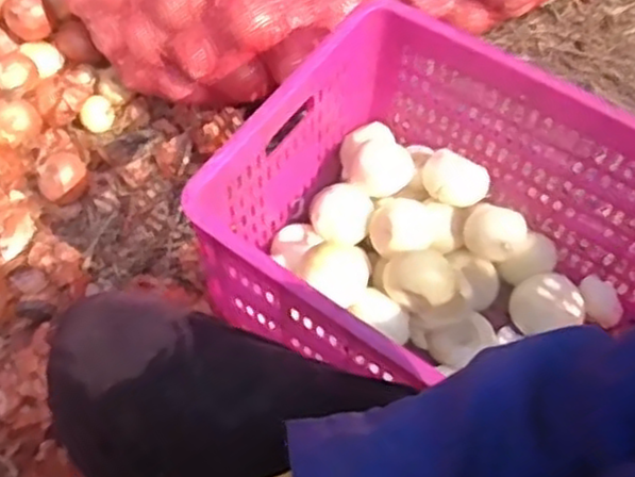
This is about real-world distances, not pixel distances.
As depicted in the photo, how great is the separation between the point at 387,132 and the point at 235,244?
13.31 inches

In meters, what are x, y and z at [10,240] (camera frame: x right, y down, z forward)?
(-0.429, 0.003, 1.062)

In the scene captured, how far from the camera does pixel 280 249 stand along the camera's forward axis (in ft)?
3.14

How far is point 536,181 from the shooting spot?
972 millimetres

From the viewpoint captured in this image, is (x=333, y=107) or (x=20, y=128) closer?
(x=333, y=107)

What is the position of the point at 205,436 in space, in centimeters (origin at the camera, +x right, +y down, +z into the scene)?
(-7.3, 12.7, 49.7)

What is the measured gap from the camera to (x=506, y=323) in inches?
39.52

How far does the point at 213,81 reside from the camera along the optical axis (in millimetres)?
1027

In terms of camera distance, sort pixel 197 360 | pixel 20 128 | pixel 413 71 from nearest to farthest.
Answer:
pixel 197 360, pixel 413 71, pixel 20 128

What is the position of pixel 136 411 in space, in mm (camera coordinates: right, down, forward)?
(-118, 112, 497)

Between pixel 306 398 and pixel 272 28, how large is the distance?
1.943 feet

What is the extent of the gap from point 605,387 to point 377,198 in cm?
63.1

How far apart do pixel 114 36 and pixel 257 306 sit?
0.45 metres

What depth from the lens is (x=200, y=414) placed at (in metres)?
0.50

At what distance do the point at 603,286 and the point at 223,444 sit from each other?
63.3 centimetres

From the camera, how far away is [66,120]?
1.09 meters

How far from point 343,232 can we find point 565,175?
264 mm

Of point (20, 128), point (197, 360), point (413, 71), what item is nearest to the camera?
point (197, 360)

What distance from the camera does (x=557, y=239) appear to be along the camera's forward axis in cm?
102.4

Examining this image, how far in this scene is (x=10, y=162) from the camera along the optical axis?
1101mm

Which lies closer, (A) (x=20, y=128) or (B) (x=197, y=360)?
(B) (x=197, y=360)

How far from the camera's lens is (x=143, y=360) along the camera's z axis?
50.4 cm

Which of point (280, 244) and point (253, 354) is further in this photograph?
point (280, 244)
